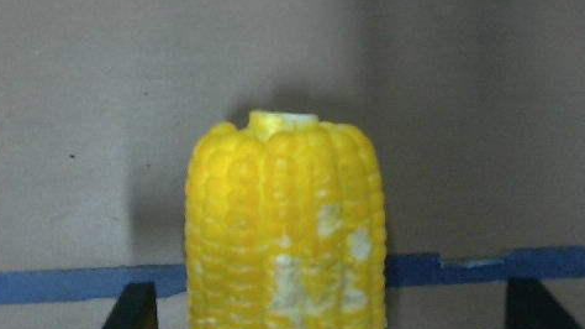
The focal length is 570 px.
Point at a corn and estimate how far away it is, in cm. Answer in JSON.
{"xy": [285, 219], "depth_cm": 12.7}
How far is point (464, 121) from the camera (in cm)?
17.6
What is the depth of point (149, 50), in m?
0.175
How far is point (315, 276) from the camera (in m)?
0.127
